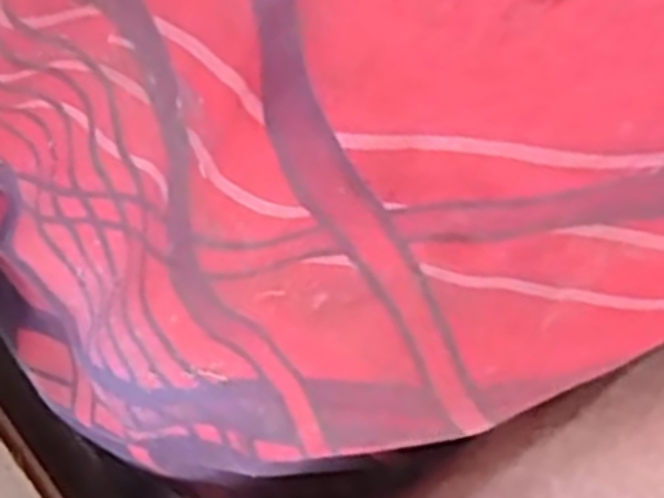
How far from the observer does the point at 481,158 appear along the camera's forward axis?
0.243m

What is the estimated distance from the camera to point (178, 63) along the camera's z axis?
0.907ft

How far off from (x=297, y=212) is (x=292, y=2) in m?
0.064

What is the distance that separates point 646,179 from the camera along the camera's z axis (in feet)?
0.816

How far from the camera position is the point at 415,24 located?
0.209m

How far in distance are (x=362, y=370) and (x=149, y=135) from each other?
11.5 cm

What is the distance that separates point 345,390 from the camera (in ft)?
1.210

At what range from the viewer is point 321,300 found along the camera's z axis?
318mm

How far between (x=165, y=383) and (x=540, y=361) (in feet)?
0.477

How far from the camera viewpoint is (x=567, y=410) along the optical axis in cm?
36.8

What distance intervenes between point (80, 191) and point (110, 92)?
0.183ft

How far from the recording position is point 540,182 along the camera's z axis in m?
0.251

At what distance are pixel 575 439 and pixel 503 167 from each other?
14.8cm

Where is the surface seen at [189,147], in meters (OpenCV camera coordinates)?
(-0.043, -0.030, 0.289)

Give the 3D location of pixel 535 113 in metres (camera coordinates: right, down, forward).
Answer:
(0.041, -0.028, 0.228)

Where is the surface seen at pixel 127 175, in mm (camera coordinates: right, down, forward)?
(-71, -25, 331)

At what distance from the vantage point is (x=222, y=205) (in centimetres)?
27.9
